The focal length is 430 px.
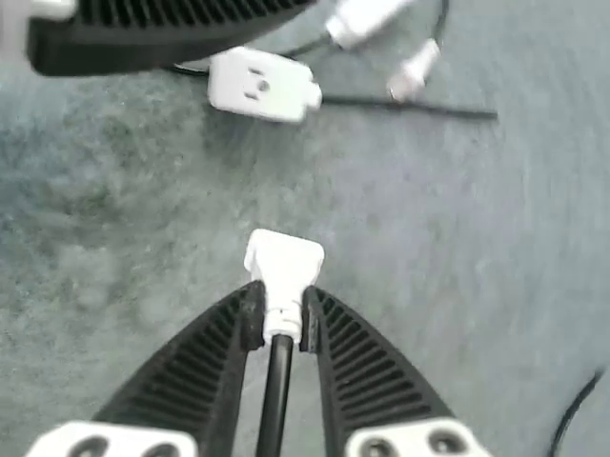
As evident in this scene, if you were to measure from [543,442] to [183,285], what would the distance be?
277 mm

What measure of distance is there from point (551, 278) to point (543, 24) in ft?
0.603

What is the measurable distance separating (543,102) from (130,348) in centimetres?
31.3

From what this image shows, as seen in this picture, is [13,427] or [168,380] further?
[13,427]

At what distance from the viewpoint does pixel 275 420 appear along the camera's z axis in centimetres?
10.7

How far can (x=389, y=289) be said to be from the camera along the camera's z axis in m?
0.268

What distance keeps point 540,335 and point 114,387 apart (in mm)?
278

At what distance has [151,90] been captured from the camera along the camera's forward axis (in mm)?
223

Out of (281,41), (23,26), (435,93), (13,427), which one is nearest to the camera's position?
(23,26)

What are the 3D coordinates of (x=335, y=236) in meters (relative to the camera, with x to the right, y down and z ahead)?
(0.012, 0.004, 0.256)

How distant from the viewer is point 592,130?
1.066 ft

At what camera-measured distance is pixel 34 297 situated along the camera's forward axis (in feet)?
0.681

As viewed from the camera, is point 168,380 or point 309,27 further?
point 309,27

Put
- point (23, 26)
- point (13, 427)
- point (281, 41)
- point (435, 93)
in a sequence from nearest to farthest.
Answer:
point (23, 26)
point (13, 427)
point (281, 41)
point (435, 93)

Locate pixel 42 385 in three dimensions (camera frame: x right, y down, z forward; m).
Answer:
(-0.132, 0.076, 0.209)

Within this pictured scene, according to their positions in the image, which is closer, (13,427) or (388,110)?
(13,427)

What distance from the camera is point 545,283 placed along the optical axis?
309mm

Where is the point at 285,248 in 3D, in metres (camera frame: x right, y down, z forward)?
(-0.009, 0.006, 0.132)

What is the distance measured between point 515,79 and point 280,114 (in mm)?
180

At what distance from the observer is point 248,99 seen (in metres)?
0.221

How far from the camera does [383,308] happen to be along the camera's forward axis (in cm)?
26.7

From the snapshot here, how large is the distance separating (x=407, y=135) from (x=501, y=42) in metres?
0.102

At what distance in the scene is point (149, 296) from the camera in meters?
0.224
